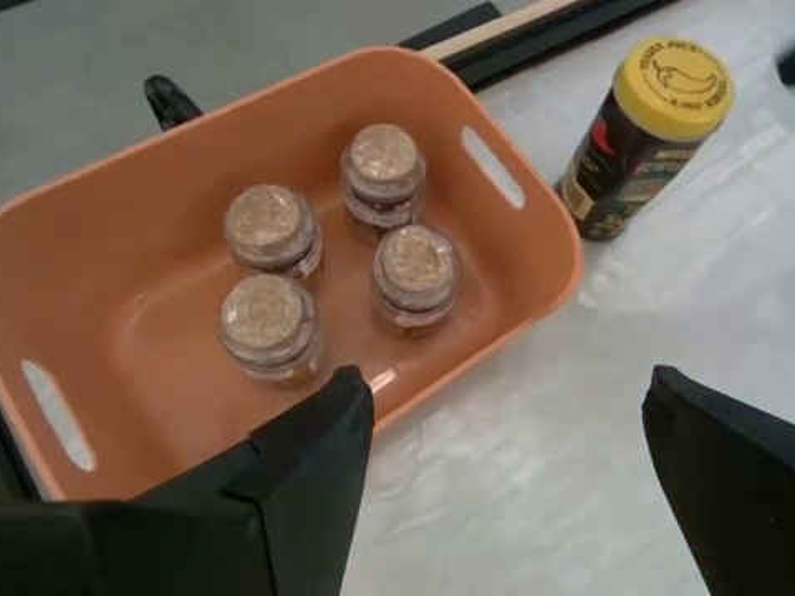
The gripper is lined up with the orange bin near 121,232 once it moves 0.156 metres left and 0.005 metres up.
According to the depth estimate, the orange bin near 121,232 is 0.231 metres from the camera.
